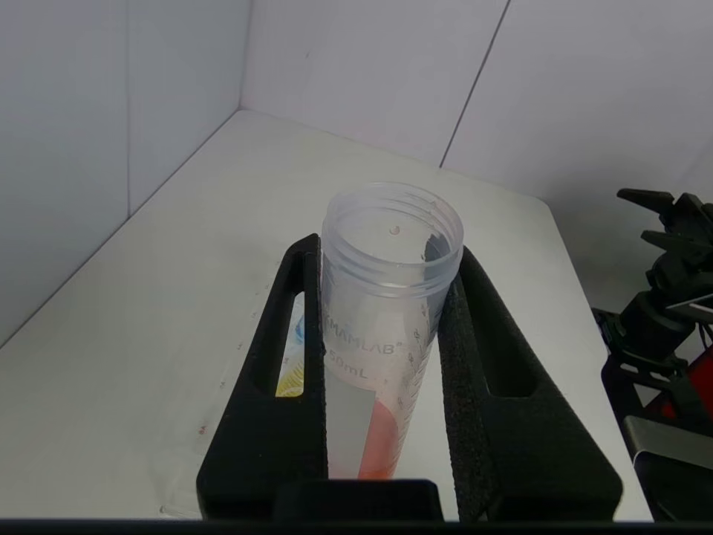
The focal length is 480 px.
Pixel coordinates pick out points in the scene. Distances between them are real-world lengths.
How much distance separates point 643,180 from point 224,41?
740mm

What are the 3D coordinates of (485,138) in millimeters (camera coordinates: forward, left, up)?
(852, -225, 227)

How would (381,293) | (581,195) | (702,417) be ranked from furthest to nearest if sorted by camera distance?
(581,195)
(702,417)
(381,293)

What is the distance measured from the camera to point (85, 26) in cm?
36.6

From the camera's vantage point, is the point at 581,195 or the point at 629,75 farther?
the point at 581,195

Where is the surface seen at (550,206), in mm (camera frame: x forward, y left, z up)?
(909, -361, 114)

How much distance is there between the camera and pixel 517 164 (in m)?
0.871

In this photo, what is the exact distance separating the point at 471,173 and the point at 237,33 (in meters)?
0.468

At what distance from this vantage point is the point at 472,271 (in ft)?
0.374

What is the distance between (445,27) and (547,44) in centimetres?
15.9

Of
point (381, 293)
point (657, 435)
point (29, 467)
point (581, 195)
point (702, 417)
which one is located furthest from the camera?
point (581, 195)

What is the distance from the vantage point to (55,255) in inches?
16.60

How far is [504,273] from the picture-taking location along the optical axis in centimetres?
67.7

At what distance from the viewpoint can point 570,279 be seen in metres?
0.711

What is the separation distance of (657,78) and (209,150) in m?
0.707

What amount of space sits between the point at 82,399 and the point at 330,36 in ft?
2.169

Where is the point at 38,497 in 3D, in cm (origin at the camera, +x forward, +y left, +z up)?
(31.3, 21.6, -15.6)

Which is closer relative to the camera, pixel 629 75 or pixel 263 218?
pixel 263 218

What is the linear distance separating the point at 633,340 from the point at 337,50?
64.1 centimetres

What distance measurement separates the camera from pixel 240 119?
83.3cm

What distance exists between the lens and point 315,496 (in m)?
0.061

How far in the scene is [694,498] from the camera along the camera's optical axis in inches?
21.66

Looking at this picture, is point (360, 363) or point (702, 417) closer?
point (360, 363)
